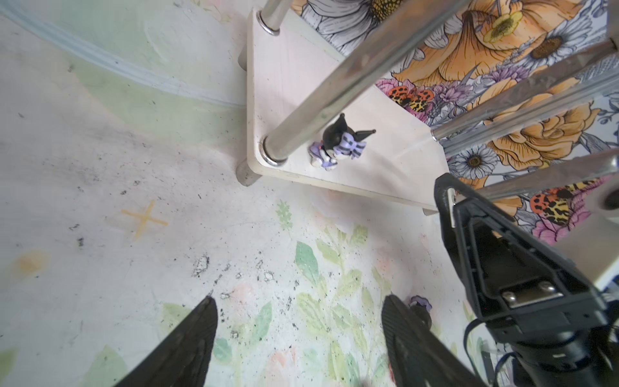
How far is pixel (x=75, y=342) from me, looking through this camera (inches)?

5.5 in

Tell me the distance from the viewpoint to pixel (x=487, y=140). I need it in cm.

74.8 cm

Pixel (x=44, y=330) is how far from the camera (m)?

0.133 m

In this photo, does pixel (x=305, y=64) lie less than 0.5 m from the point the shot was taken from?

yes

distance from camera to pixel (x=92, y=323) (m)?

0.146 m

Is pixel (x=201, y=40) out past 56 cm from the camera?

no

